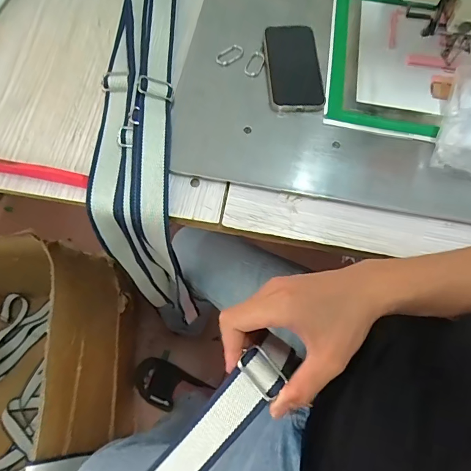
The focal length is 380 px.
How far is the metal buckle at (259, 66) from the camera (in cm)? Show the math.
Opposite edges: (261, 52), (248, 76)
Actual size across the view ~ 3.8 cm
Apparent size = sqrt((261 - 248)**2 + (76 - 52)**2) = 27 px
Depth = focal length * actual size / apparent size = 380 * 3.8 / 27 = 53.5 cm
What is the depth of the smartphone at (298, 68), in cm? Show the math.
Opposite edges: (288, 25), (298, 111)
Actual size across the view ~ 11.6 cm
Apparent size = sqrt((298 - 288)**2 + (111 - 25)**2) = 87 px
Depth = focal length * actual size / apparent size = 380 * 11.6 / 87 = 50.7 cm
